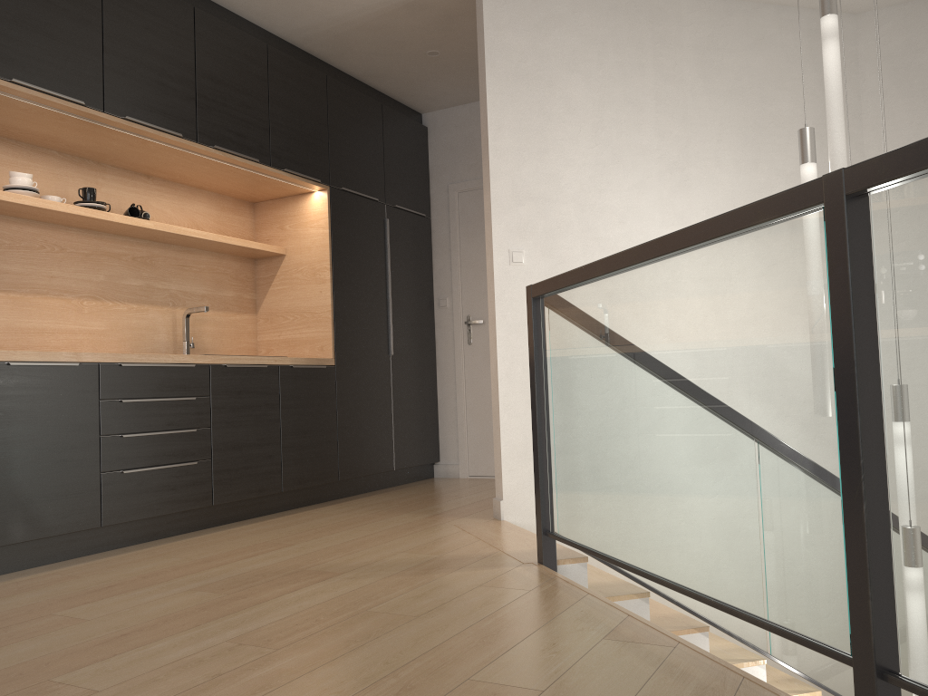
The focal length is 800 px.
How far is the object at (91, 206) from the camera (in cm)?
391.2
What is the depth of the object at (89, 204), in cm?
391.1
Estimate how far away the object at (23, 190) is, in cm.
358.7
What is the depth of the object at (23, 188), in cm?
358.5
